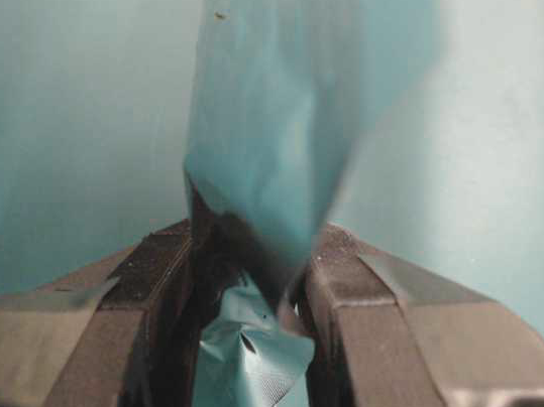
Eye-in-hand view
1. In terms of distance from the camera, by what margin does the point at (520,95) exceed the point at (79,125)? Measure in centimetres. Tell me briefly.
Roughly 3.0 cm.
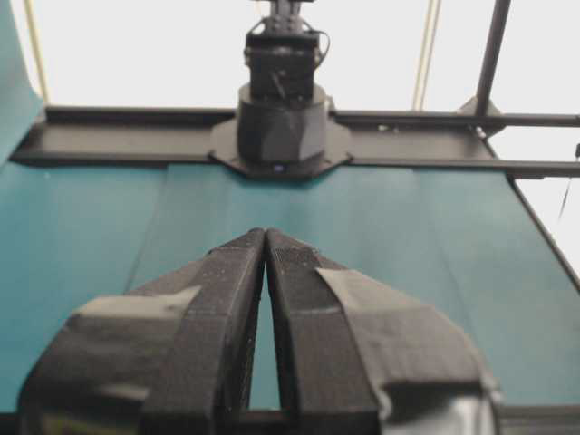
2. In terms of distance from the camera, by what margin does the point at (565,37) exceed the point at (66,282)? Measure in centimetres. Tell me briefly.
Roughly 51.6 cm.
